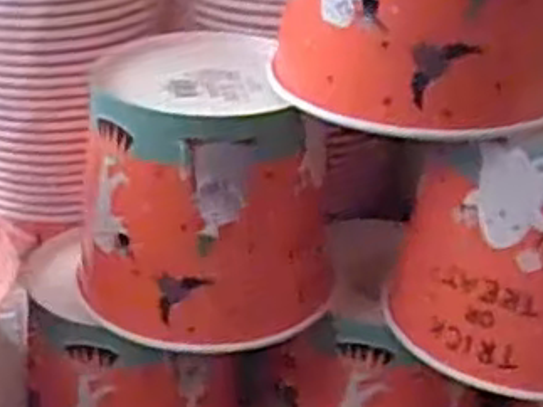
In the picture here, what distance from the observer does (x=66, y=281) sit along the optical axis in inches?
24.18

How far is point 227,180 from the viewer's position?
53.3 cm

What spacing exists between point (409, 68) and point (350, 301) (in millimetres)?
181

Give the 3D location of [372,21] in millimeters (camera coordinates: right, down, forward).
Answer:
(47, -85, 486)

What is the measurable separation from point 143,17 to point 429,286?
0.848 feet

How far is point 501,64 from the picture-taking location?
490 mm

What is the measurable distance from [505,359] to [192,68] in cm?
24.1

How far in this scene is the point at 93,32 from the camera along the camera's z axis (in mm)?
643

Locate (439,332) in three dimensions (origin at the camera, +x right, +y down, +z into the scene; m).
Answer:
(0.091, 0.071, 0.556)

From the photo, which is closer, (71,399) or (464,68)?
(464,68)

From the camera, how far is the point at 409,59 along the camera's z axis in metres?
0.48

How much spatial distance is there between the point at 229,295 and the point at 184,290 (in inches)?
1.06

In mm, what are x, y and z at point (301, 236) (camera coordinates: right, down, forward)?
(17, 19, 575)

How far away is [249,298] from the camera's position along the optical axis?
22.45 inches

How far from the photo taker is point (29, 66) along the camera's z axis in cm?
64.4

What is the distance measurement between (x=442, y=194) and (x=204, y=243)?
0.13 meters

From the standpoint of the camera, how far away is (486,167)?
0.52m

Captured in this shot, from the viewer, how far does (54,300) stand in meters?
0.61

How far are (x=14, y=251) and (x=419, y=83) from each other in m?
0.36
